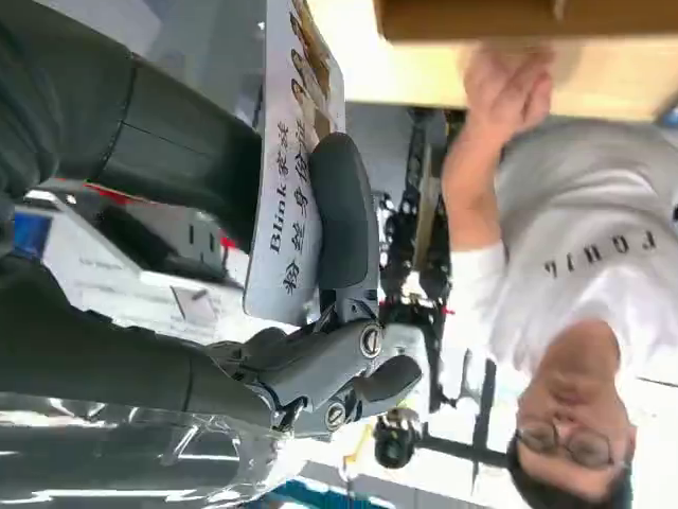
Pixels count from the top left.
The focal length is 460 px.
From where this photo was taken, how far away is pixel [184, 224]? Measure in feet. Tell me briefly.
I'd say 3.6 ft.
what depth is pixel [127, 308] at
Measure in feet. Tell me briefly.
Close to 18.4 ft.
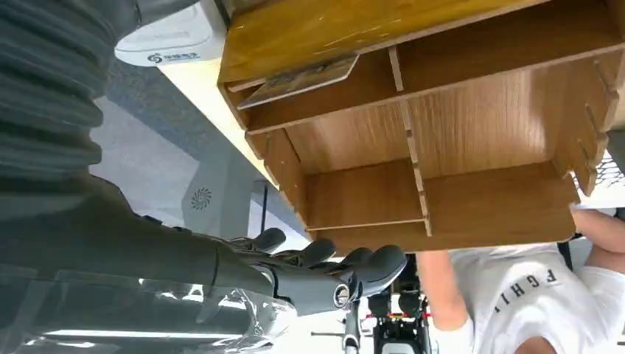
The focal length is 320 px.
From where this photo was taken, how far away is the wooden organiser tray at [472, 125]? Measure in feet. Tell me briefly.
I'd say 0.8 ft.
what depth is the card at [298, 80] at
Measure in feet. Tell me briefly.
Close to 0.5 ft.
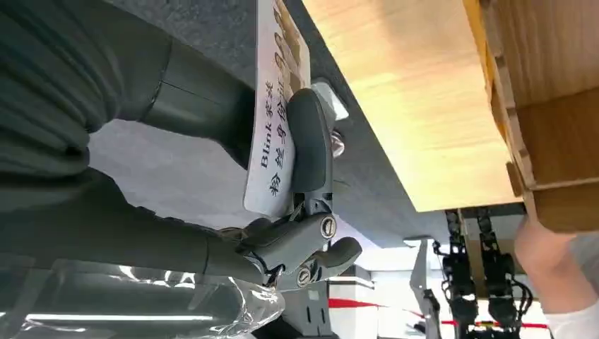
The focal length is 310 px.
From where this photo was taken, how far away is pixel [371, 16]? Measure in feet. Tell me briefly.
I'd say 0.7 ft.
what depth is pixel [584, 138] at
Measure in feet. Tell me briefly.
Close to 0.5 ft.
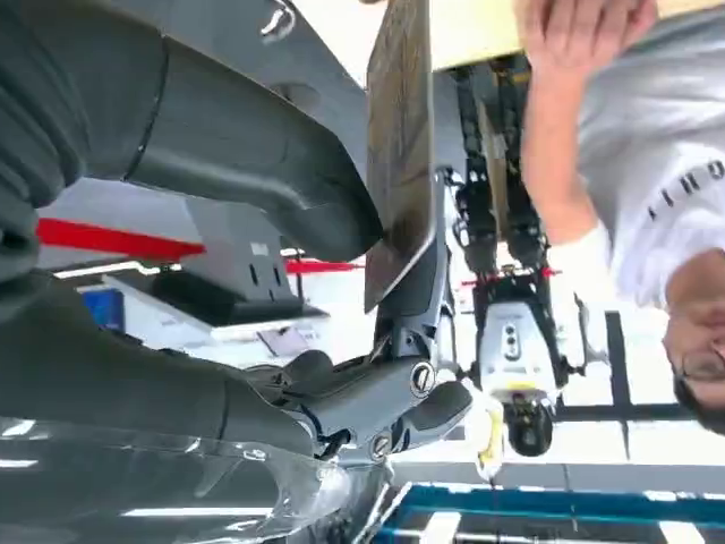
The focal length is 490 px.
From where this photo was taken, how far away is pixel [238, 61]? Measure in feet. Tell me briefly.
I'd say 4.1 ft.
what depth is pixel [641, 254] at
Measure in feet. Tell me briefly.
Close to 2.7 ft.
